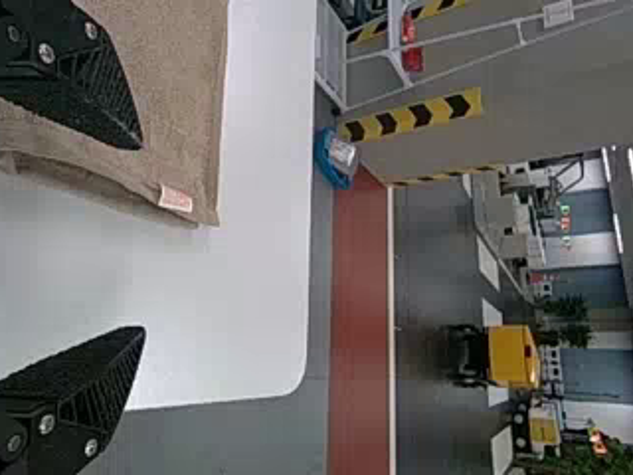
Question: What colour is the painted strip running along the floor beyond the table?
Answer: The painted strip on the floor is red.

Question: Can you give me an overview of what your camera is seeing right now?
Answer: My two black gripper fingers are over a white tabletop with a folded cloth on it. Beyond the table is a large indoor space that looks like a workshop or warehouse, with a grey floor, a painted walkway and machinery in the distance. The view is turned on its side.

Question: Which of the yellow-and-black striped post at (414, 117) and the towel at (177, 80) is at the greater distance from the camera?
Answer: the yellow-and-black striped post

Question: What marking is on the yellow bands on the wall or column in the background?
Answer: Black chevron-like stripes

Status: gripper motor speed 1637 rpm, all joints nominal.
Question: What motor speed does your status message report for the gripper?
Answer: The gripper motor speed is reported as 1637 rpm.

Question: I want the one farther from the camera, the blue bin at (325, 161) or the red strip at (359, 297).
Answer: the red strip

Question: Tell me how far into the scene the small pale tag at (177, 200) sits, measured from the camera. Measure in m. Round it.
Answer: 0.3 meters

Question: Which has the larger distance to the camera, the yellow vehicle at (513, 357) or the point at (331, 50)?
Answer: the yellow vehicle

